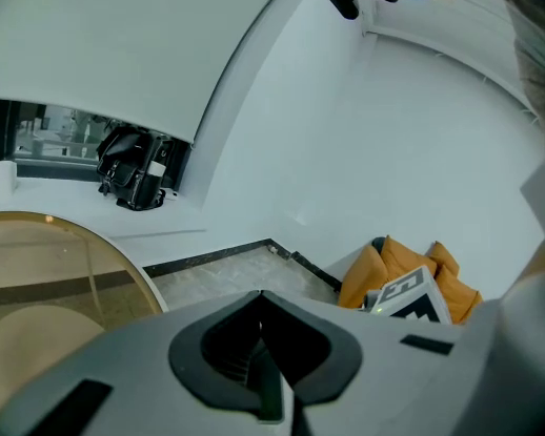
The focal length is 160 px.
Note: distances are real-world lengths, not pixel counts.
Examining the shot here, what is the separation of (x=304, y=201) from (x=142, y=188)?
52.06 inches

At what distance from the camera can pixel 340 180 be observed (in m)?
1.370

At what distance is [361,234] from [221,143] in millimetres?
1305

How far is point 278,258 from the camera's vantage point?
151.5 cm

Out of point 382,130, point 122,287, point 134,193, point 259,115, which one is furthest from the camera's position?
point 382,130

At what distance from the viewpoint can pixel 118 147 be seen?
1.423ft

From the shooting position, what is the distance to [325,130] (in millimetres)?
1382

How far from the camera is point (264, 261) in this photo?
136.6 centimetres

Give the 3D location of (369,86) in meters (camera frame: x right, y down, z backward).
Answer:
(0.963, -1.255, -1.145)

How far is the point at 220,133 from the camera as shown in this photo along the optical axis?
2.112 feet

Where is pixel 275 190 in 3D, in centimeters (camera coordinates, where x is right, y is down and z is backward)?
(2.1, -20.9, -120.0)

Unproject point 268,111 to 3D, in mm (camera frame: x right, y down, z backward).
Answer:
(-12, -543, -720)

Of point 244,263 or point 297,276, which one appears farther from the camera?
point 297,276

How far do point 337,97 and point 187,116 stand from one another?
1.370 metres

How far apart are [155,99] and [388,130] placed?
1.671 meters

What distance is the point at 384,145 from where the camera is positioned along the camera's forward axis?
1171mm

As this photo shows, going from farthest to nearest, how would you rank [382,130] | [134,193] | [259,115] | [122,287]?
[382,130] > [259,115] > [134,193] > [122,287]

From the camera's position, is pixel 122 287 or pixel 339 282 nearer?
pixel 122 287

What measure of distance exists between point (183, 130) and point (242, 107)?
297 millimetres

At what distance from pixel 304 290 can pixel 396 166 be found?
50.89 inches

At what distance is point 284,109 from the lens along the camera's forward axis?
0.800 meters

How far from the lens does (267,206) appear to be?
124.2 centimetres

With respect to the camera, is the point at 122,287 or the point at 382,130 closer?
the point at 122,287
